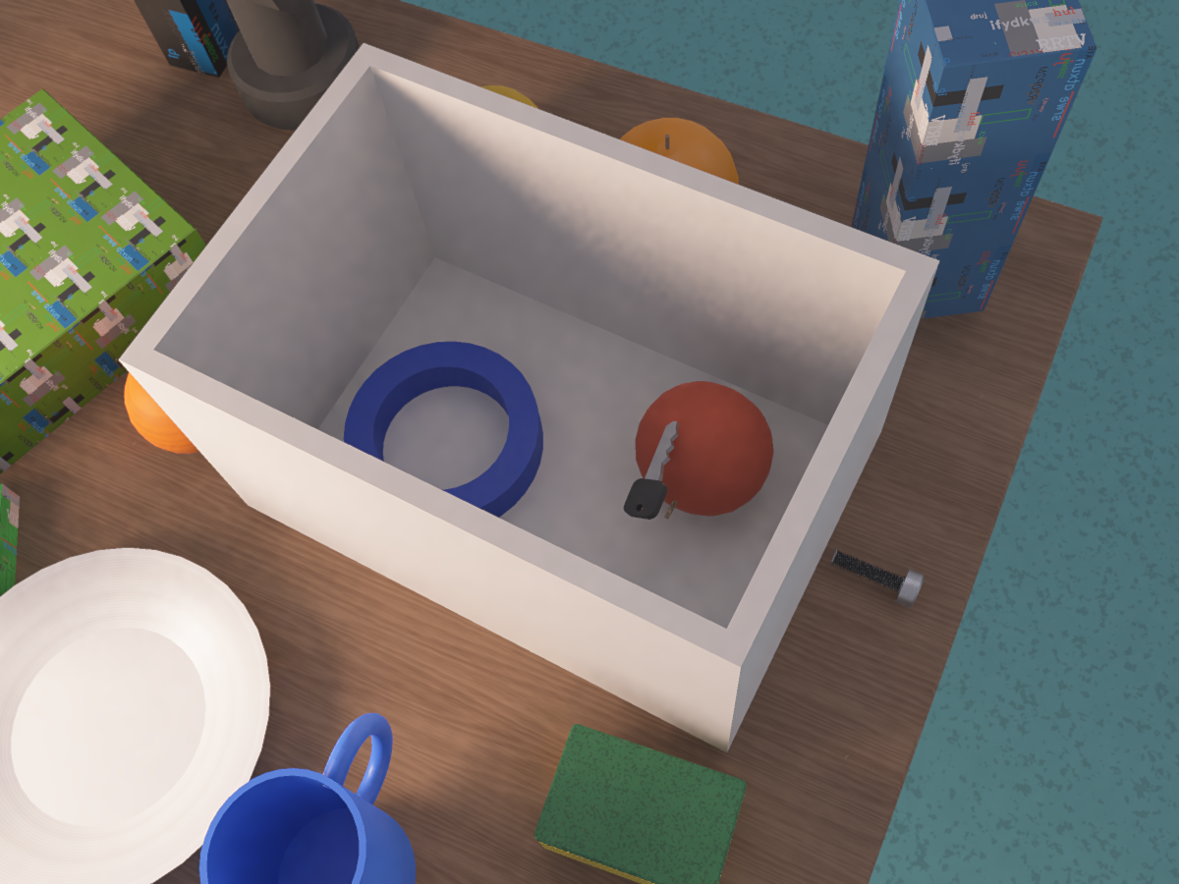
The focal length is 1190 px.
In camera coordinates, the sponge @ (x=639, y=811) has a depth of 55 cm.
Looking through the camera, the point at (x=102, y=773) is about 61 cm away.
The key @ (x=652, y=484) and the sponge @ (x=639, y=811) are 15 cm apart.
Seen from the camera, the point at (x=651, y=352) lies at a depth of 69 cm.
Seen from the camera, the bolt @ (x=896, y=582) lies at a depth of 61 cm.
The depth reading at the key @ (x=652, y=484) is 58 cm.
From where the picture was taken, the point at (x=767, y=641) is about 53 cm away.
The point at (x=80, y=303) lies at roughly 67 cm from the camera.
